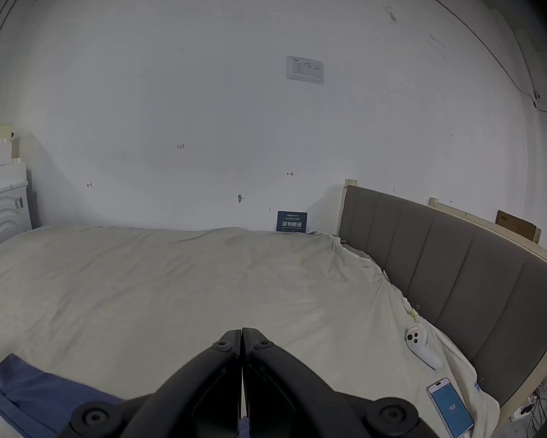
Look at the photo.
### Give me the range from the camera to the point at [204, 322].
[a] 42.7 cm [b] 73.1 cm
[a]

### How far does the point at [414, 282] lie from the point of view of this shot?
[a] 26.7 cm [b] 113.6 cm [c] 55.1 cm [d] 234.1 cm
[c]

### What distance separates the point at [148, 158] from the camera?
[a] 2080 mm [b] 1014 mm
[b]

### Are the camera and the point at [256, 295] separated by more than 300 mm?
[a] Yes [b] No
[a]

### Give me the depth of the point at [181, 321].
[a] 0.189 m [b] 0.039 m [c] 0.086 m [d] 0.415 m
[d]

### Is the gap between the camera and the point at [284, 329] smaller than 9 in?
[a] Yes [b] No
[b]

